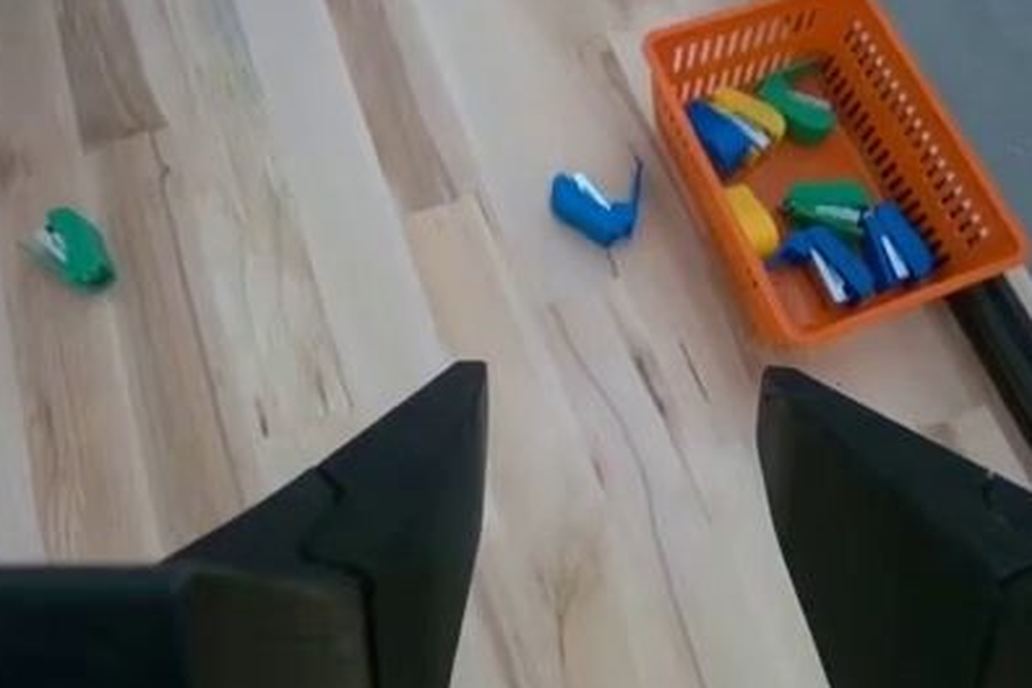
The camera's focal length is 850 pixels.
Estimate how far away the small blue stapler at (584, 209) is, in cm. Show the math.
True size ≈ 4.0 cm
Endpoints: (555, 214), (639, 200)
Apparent size = √((639 − 555)² + (214 − 200)²) = 85 px
Distance from the camera = focal length × true size / apparent size = 850 × 4.0 / 85 = 40.0 cm
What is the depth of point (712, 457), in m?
0.361
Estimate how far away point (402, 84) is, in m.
0.424
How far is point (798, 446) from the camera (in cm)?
9.2
